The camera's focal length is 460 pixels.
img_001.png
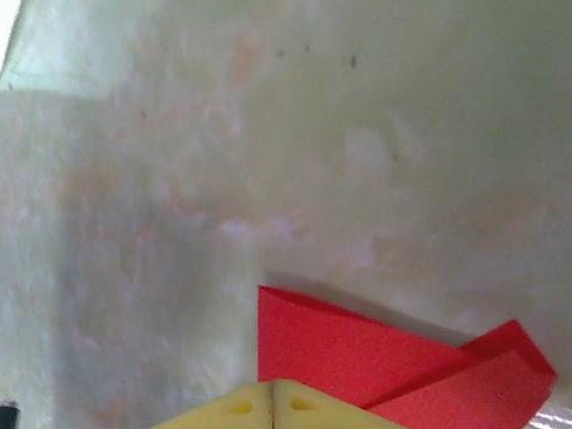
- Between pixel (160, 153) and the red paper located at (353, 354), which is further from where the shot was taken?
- That's pixel (160, 153).
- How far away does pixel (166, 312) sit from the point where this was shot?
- Its depth is about 0.199 metres.
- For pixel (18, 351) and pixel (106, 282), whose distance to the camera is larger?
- Pixel (18, 351) is the more distant one.
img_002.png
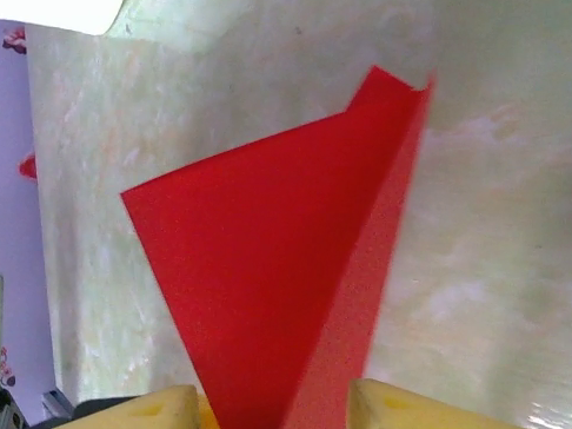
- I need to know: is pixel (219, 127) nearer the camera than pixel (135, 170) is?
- yes
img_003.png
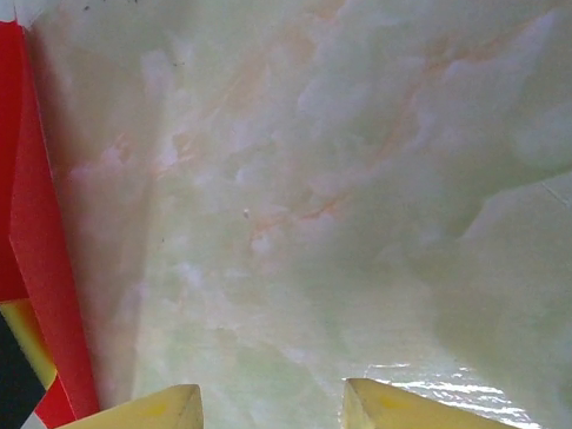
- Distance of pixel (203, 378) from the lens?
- It's about 0.154 metres away.
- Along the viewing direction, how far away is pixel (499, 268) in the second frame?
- 0.139 metres.
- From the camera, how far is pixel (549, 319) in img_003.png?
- Estimated at 0.094 metres.
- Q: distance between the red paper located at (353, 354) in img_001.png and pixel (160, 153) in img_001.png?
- Looks like 0.114 metres.
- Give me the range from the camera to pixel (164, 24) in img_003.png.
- Depth: 0.141 metres.
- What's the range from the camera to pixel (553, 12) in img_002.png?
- 0.124 metres.
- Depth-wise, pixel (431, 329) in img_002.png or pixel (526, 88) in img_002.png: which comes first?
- It's pixel (526, 88) in img_002.png.
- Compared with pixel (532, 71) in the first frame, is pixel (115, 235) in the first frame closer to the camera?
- no
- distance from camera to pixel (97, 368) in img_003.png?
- Approximately 0.190 metres.
